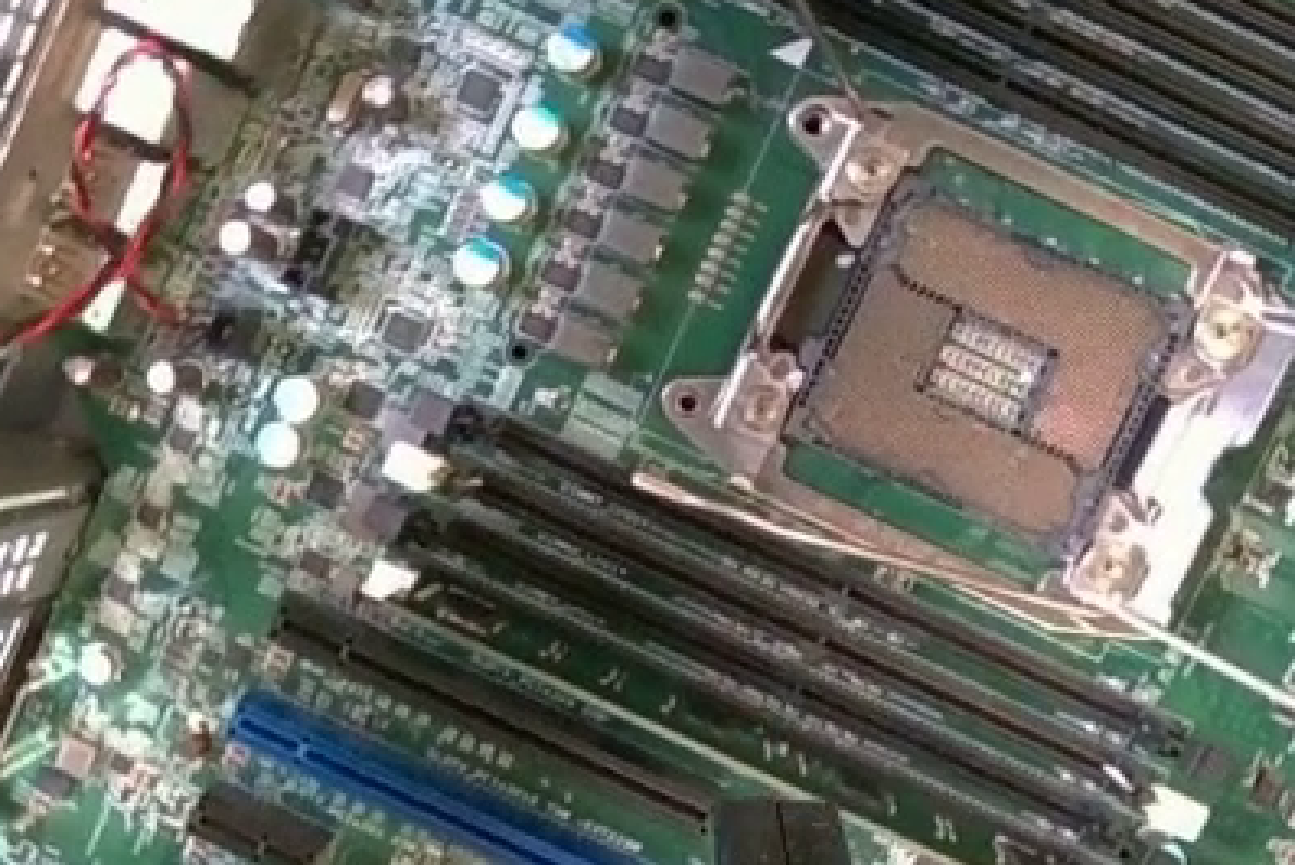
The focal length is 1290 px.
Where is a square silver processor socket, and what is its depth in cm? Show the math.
Position in the image: (980, 350)
Opposite edges: (780, 269), (1209, 468)
Size in pixels = sqrt((1209 - 780)^2 + (468 - 269)^2) = 473 px
True size: about 8.3 cm
Distance from the camera = focal length * true size / size in pixels = 1290 * 8.3 / 473 = 22.6 cm
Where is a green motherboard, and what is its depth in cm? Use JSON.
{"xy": [455, 138], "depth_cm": 23.5}
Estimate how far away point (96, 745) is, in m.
0.25
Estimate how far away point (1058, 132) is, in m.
0.23
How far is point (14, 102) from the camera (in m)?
0.20
